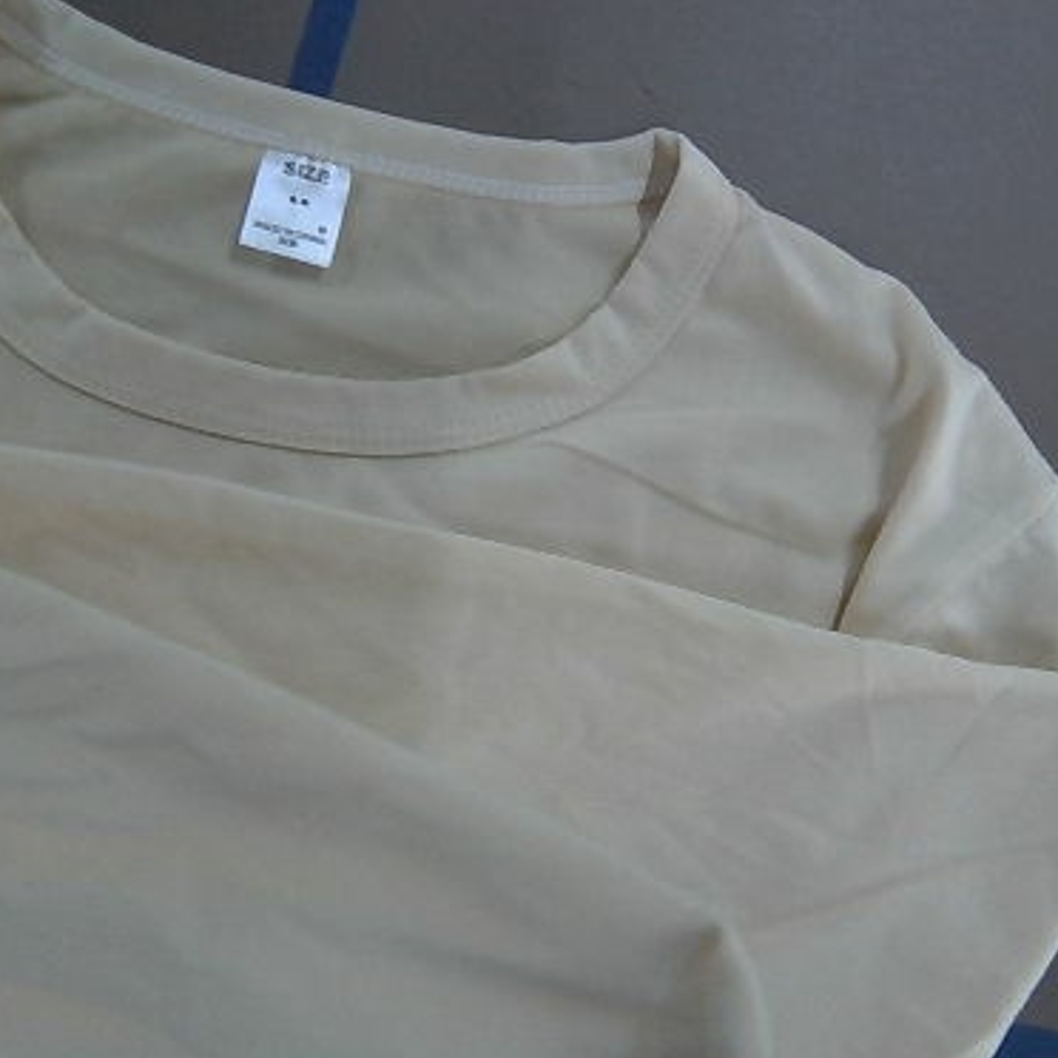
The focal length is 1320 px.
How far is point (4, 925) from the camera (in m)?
0.217
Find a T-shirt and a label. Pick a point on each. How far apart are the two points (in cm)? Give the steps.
T-shirt: pixel (416, 627), depth ≈ 29.9 cm
Label: pixel (302, 191), depth ≈ 30.7 cm
Offset across the image ≈ 10.4 cm
Depth offset = 30.7 - 29.9 = 0.8 cm
Total distance = sqrt(offset across the image^2 + depth offset^2) = sqrt(10.4^2 + 0.8^2) = 10.4 cm
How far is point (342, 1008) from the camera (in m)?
0.217
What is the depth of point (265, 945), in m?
0.217
